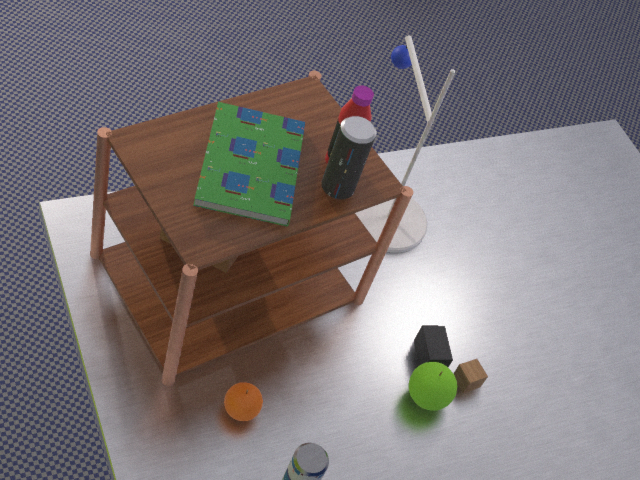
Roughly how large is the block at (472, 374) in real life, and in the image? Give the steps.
True size ≈ 5.2 cm
Opposite edges: (456, 380), (484, 370)
Size in pixels = sqrt((484 - 456)^2 + (380 - 370)^2) = 30 px
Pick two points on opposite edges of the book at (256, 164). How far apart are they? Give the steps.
True size ≈ 13.8 cm
Opposite edges: (206, 154), (296, 173)
Size in pixels = sqrt((296 - 206)^2 + (173 - 154)^2) = 92 px
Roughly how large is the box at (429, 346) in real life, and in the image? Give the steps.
True size ≈ 6.2 cm
Opposite edges: (415, 346), (449, 346)
Size in pixels = 449 - 415 = 34 px
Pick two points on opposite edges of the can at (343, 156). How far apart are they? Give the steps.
True size ≈ 5.1 cm
Opposite edges: (331, 152), (364, 163)
Size in pixels = sqrt((364 - 331)^2 + (163 - 152)^2) = 35 px
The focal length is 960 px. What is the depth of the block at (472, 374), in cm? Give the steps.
Depth = focal length * true size / size in pixels = 960 * 5.2 / 30 = 166.4 cm
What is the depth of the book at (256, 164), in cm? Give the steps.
Depth = focal length * true size / size in pixels = 960 * 13.8 / 92 = 144.0 cm
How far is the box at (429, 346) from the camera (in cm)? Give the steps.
Depth = focal length * true size / size in pixels = 960 * 6.2 / 34 = 175.1 cm
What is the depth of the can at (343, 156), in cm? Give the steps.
Depth = focal length * true size / size in pixels = 960 * 5.1 / 35 = 139.9 cm
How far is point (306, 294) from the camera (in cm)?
171.1
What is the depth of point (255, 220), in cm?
139.8
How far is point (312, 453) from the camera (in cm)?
138.5
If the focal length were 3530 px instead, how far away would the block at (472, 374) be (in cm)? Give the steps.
Depth = focal length * true size / size in pixels = 3530 * 5.2 / 30 = 611.9 cm
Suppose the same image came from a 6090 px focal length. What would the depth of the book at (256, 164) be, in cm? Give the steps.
Depth = focal length * true size / size in pixels = 6090 * 13.8 / 92 = 913.5 cm
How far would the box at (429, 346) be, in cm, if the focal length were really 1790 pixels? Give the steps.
Depth = focal length * true size / size in pixels = 1790 * 6.2 / 34 = 326.4 cm
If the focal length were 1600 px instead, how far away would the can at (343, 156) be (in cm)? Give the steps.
Depth = focal length * true size / size in pixels = 1600 * 5.1 / 35 = 233.1 cm
